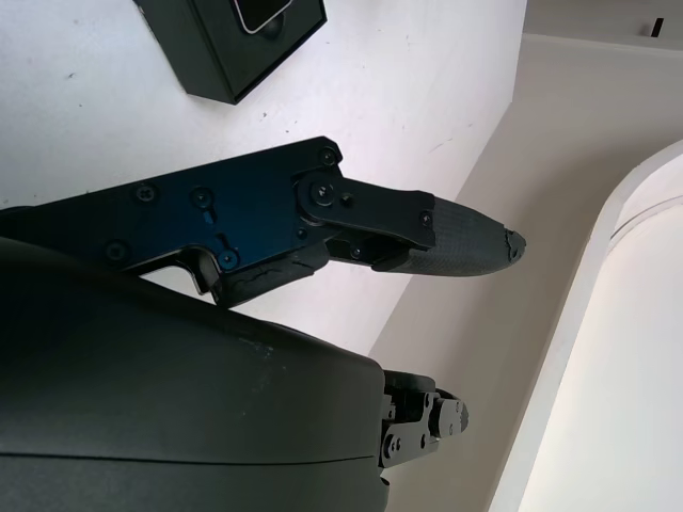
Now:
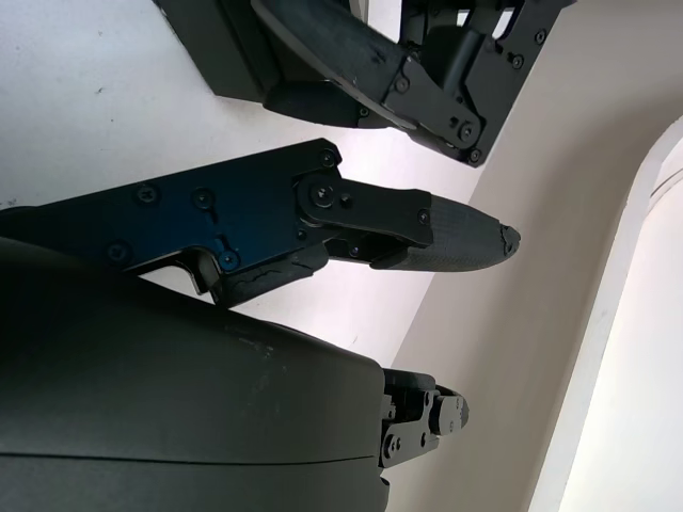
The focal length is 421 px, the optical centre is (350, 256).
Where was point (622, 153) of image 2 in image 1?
[589, 193]
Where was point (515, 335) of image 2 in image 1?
[480, 362]
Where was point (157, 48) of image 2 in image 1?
[133, 43]
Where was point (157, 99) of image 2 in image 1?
[129, 91]
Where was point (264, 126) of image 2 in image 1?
[234, 128]
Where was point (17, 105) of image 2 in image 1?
out of view
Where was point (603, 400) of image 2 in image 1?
[562, 431]
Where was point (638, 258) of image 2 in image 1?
[600, 294]
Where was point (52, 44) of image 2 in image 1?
[25, 25]
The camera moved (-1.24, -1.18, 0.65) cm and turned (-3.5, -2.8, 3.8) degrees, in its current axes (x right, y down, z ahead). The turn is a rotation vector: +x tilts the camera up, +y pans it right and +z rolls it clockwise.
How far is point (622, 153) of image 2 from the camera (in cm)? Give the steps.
In image 1: (589, 193)
Lens distortion: small
Without the rotation = (589, 193) rotated by (3.5, 2.8, -3.8) degrees = (614, 147)
Shift in x = 614 − 622 = -8 px, too small to triangulate
Depth by eye ≈ 77.8 cm
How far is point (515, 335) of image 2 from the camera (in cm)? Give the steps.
In image 1: (480, 362)
Lens distortion: small
Without the rotation = (480, 362) rotated by (3.5, 2.8, -3.8) degrees = (507, 327)
Shift in x = 507 − 515 = -8 px, too small to triangulate
Depth by eye ≈ 71.3 cm
